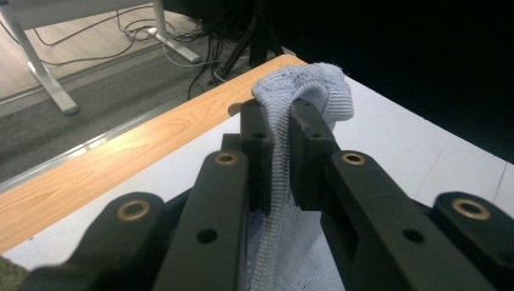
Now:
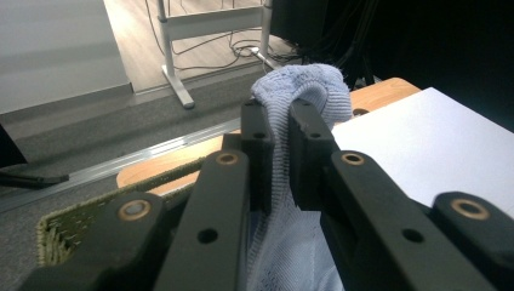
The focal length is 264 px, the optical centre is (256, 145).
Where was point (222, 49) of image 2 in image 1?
[112, 33]
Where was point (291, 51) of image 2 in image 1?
[196, 28]
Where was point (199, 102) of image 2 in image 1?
[86, 104]
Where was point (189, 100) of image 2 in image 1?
[70, 103]
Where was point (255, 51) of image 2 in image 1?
[152, 32]
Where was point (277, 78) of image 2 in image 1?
moved
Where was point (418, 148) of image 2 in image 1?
hidden
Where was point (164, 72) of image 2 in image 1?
[32, 71]
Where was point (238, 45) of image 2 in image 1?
[131, 27]
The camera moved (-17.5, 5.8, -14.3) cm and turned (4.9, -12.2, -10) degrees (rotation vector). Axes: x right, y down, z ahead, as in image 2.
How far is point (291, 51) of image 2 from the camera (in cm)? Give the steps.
Same point in image 1: (196, 28)
Lens distortion: small
With the camera's turn undone = (196, 28) rotated by (-4.9, 12.2, 10) degrees = (272, 52)
Parallax in x = 272 - 291 = -19 px
Pixels from centre = 272 - 256 = 16 px
Depth = (focal length * move right - pixels from centre * move ahead) / parallax = (264 * (-17.5) - 16 * (-14.3)) / (-19) = (-4620 - (-228.8)) / (-19) = -4391.2 / (-19) = 231.1 cm
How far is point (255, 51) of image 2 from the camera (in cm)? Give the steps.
Same point in image 1: (152, 32)
Lens distortion: small
With the camera's turn undone = (152, 32) rotated by (-4.9, 12.2, 10) degrees = (232, 52)
Parallax in x = 232 - 255 = -23 px
Pixels from centre = 232 - 256 = -24 px
Depth = (focal length * move right - pixels from centre * move ahead) / parallax = (264 * (-17.5) - (-24) * (-14.3)) / (-23) = (-4620 - 343.2) / (-23) = -4963.2 / (-23) = 215.8 cm
